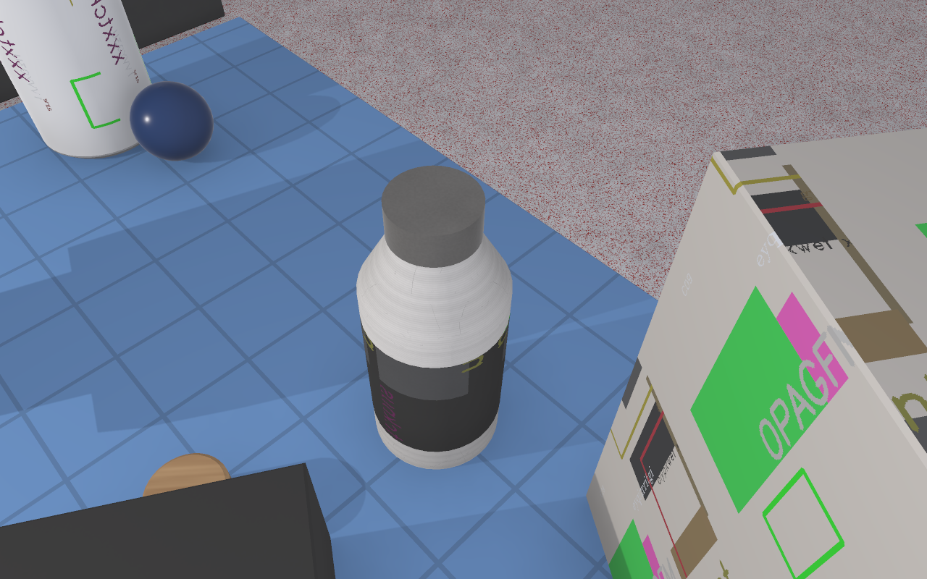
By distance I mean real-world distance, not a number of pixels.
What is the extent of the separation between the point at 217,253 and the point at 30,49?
132 mm

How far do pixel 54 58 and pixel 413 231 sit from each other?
260mm

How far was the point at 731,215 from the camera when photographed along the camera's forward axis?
0.138 meters

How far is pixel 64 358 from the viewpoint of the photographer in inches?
12.01

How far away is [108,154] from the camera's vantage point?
38.9cm

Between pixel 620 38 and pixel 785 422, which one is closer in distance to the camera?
pixel 785 422

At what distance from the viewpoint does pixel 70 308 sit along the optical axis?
32.3cm

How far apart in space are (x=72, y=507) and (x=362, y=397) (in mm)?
116

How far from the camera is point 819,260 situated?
121 mm

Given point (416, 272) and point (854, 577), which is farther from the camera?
point (416, 272)

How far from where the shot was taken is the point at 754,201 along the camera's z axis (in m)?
0.131

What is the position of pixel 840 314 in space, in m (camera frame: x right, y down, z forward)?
(0.062, 0.004, 0.113)

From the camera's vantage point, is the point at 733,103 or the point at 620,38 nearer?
the point at 733,103

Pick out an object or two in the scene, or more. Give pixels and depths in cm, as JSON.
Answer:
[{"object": "ball", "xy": [171, 121], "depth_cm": 36.2}]

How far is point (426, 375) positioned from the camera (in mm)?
224

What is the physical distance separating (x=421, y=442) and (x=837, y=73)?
1.928 meters

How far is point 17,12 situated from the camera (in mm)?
322

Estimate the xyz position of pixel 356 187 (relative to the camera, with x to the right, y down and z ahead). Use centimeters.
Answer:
(-5.9, -5.6, 38.2)
